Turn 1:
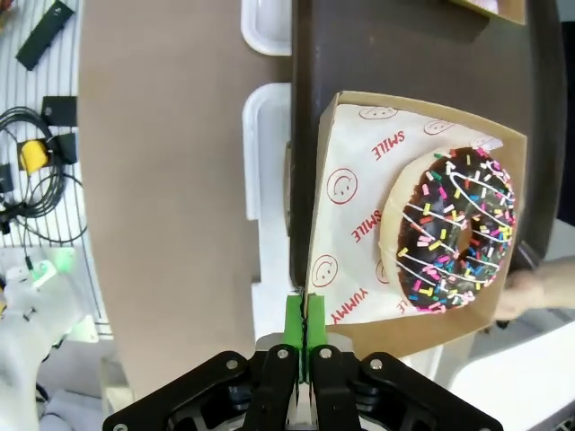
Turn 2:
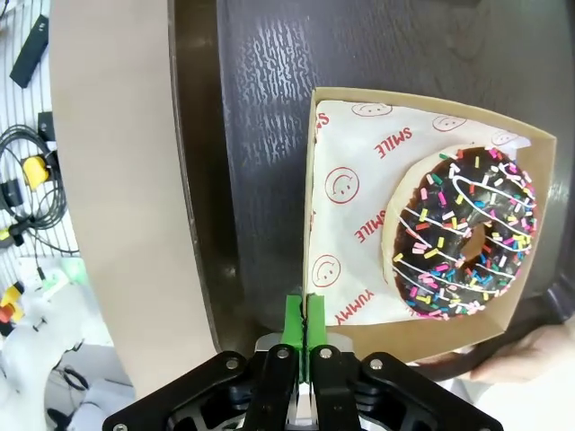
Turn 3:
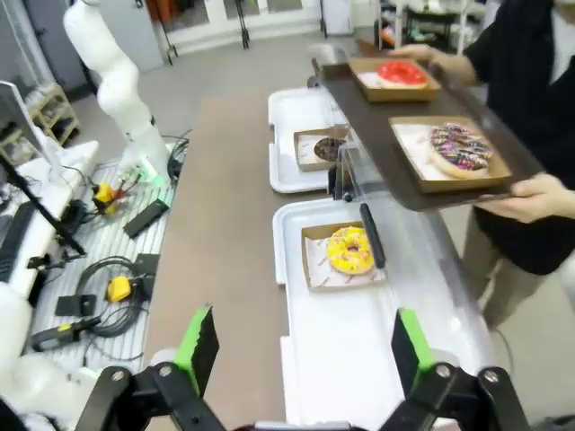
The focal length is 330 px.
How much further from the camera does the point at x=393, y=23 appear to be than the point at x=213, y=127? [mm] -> 1835
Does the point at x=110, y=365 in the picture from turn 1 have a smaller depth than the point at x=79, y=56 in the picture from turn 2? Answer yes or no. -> no
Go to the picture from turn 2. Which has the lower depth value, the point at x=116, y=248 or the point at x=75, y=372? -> point at x=116, y=248
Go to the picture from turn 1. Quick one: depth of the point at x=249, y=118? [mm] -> 401
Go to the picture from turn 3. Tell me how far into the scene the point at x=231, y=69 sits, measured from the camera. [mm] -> 3251
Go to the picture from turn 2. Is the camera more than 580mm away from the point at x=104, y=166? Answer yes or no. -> no
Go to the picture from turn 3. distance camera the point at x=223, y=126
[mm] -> 942
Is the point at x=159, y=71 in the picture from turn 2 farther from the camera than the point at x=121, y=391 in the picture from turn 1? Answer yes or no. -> no
